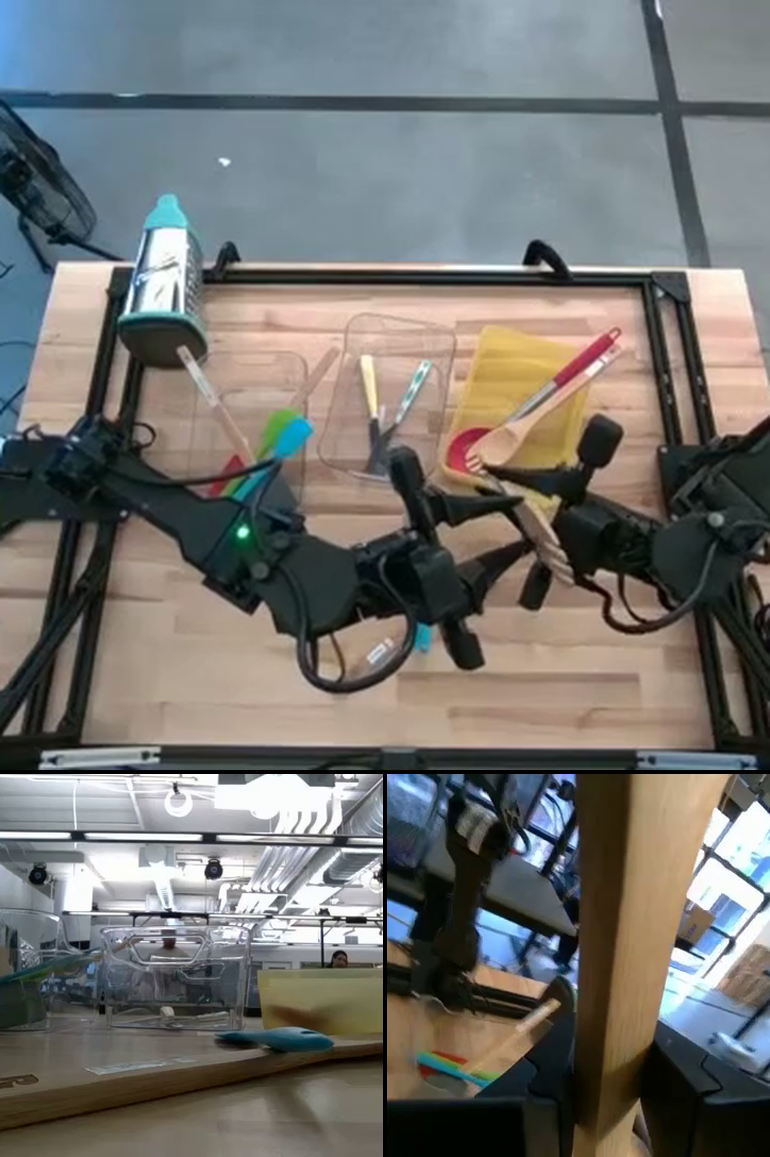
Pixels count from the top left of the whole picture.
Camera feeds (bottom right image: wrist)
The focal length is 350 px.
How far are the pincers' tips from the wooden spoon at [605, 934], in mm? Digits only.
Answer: 54
